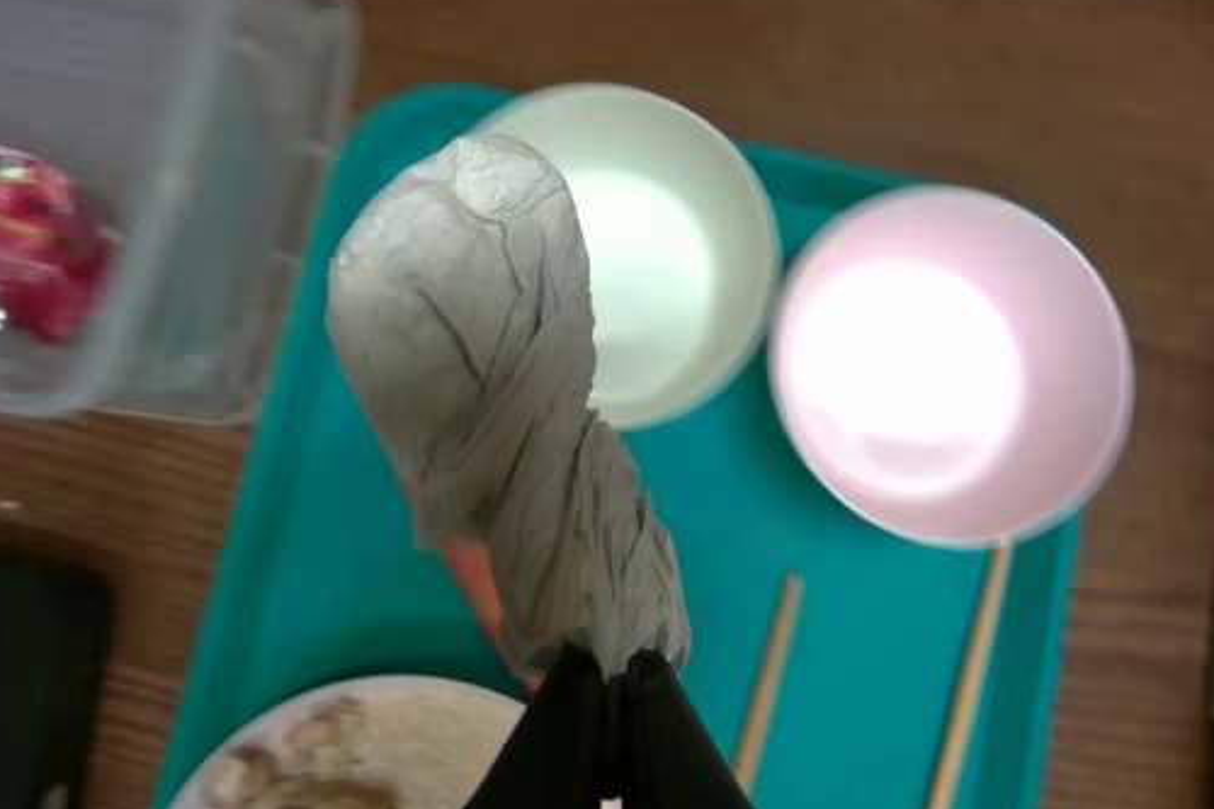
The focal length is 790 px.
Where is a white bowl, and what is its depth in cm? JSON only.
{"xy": [673, 207], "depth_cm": 28.1}
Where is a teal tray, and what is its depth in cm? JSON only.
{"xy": [338, 606], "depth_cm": 29.6}
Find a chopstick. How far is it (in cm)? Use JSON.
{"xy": [766, 693], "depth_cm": 29.0}
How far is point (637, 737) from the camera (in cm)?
7.0
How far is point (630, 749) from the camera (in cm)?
7.2
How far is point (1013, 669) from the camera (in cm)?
28.8
